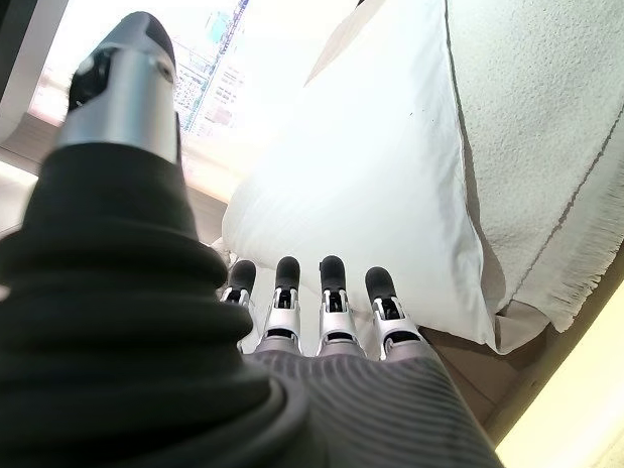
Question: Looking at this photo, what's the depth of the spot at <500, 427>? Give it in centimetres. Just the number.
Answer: 51.4

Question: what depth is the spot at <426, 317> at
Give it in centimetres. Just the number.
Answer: 47.9

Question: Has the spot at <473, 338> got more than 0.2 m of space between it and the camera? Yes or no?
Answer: yes

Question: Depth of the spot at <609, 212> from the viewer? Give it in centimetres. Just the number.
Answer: 41.0

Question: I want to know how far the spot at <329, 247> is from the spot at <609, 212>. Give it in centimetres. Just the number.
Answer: 40.3

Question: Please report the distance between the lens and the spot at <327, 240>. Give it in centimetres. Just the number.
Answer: 62.6

